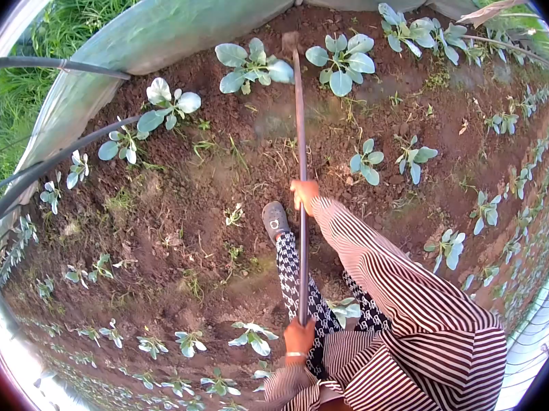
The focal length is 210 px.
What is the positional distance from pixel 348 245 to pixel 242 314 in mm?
928

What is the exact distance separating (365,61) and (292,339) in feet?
3.241

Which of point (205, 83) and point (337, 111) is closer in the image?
point (205, 83)

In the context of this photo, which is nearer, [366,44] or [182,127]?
[366,44]

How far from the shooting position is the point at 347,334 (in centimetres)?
52.4

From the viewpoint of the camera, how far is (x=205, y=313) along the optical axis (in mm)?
1087

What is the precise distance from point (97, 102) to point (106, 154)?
1.062 ft

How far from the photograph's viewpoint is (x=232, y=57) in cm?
62.9

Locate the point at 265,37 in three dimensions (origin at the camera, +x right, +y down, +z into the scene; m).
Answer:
(-0.039, -0.758, 0.729)

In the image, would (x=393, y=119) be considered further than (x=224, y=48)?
Yes

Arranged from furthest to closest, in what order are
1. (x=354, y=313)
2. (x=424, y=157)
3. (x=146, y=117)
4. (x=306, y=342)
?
(x=354, y=313), (x=424, y=157), (x=146, y=117), (x=306, y=342)

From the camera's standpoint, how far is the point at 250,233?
1003mm

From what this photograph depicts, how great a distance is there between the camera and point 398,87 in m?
0.853

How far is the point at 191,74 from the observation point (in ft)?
2.489

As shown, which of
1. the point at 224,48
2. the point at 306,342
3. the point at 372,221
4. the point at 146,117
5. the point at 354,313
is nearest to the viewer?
the point at 306,342

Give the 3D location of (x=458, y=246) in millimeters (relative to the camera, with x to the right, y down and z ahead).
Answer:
(1098, 263, 883)

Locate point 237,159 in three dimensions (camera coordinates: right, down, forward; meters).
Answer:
(-0.170, -0.212, 0.946)

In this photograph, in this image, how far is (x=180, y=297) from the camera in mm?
1102

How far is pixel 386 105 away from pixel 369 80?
6.20 inches

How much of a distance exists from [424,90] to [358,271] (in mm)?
1124

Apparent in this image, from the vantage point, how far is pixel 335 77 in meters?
0.733

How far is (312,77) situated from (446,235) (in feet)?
3.583

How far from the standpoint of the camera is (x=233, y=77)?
694 millimetres
